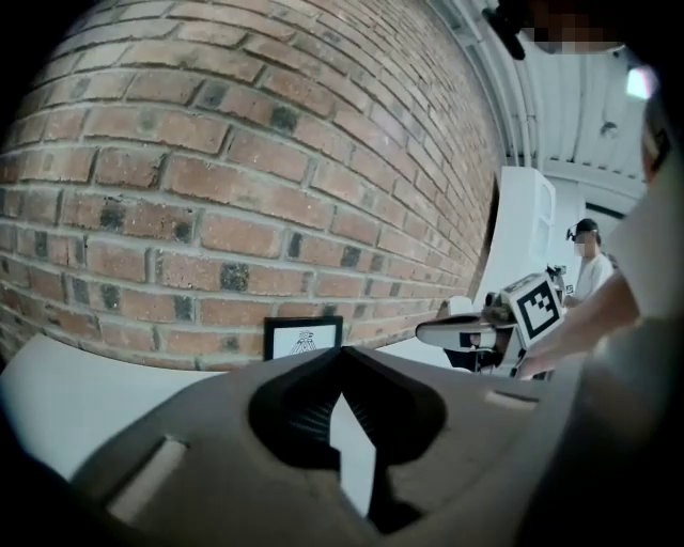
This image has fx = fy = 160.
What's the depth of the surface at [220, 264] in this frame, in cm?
19.1

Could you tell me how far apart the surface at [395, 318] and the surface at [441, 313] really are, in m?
0.380

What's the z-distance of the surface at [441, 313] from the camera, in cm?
68.9

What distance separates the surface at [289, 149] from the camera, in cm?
19.2

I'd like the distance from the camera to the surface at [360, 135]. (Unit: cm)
24.0

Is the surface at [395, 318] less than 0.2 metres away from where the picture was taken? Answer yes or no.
no

